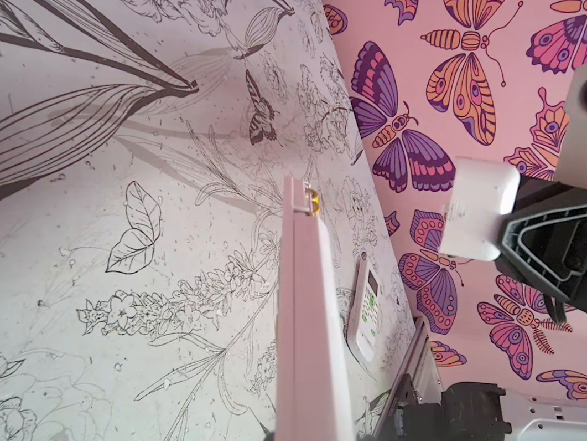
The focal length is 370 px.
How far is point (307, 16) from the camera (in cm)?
65.1
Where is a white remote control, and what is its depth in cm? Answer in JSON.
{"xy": [363, 322], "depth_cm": 51.5}
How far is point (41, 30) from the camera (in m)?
0.232
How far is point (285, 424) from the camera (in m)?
0.072
